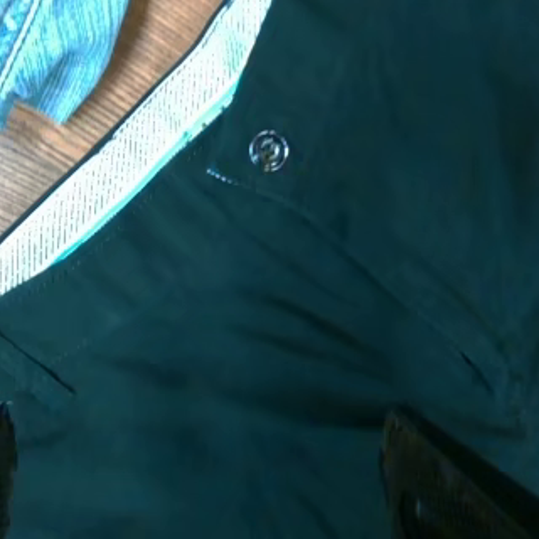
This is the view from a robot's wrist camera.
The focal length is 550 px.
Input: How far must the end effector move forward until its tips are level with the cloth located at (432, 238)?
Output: approx. 13.3 cm
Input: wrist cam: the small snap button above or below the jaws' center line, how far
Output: up: 1.1 cm
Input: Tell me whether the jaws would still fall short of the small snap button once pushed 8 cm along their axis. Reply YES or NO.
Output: YES
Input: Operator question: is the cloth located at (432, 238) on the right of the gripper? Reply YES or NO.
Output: YES
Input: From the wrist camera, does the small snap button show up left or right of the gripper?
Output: right
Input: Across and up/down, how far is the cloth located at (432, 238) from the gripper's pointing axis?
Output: right: 9.6 cm / down: 2.8 cm
